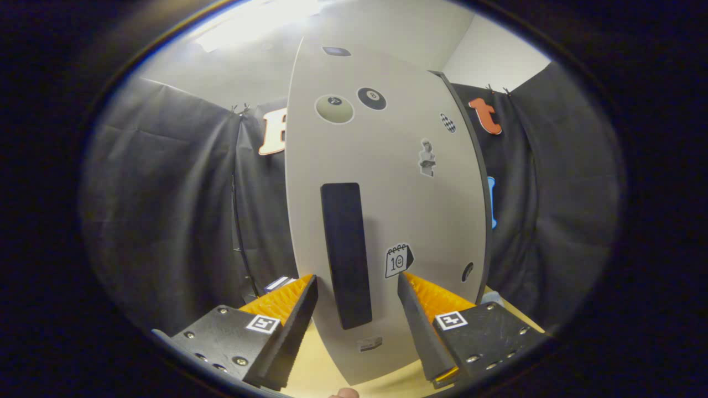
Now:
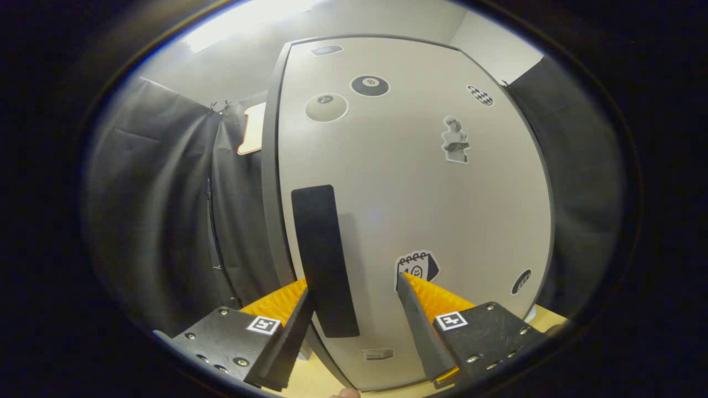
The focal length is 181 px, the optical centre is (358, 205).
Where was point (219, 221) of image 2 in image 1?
[242, 210]
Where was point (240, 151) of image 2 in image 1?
[261, 152]
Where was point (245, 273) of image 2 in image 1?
[261, 255]
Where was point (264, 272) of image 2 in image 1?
[278, 254]
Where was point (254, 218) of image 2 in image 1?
[272, 208]
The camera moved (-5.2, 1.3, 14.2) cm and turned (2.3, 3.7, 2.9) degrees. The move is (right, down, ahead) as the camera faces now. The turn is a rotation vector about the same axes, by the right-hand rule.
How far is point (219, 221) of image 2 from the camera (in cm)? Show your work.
Match in image 1: (242, 210)
Lens distortion: too large to triangulate
Depth ≈ 59.0 cm
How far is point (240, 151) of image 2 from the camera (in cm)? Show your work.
Match in image 1: (261, 152)
Lens distortion: too large to triangulate
Depth ≈ 64.4 cm
